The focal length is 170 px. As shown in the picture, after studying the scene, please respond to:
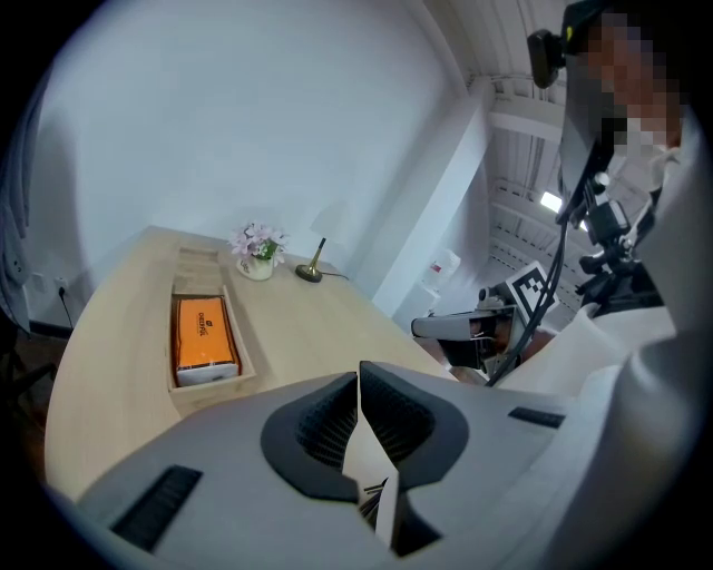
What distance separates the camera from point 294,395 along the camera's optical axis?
71 mm

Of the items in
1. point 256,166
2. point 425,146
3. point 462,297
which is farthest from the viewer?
point 462,297

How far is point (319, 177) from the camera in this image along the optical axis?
77.5 centimetres

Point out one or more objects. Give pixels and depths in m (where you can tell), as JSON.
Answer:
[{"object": "container", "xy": [212, 383]}, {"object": "pack", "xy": [204, 334], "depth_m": 0.193}]

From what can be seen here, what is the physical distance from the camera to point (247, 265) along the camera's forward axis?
1.619ft

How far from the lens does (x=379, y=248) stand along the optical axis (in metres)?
1.25

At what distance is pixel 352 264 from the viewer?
127.3 cm

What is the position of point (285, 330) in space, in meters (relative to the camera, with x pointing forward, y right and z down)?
(0.405, -0.187, 0.121)

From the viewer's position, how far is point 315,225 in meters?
0.66

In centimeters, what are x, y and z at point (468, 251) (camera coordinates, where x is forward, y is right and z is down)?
(276.5, 203.3, -59.6)

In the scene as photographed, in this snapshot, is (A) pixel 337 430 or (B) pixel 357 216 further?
(B) pixel 357 216

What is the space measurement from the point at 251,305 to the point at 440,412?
1.584ft

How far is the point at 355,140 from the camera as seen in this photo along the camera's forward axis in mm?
767

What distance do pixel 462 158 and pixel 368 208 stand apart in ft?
2.90

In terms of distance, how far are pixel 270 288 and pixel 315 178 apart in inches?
24.06

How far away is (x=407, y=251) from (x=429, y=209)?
0.34m

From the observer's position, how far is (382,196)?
1.10 meters

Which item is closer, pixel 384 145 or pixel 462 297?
pixel 384 145
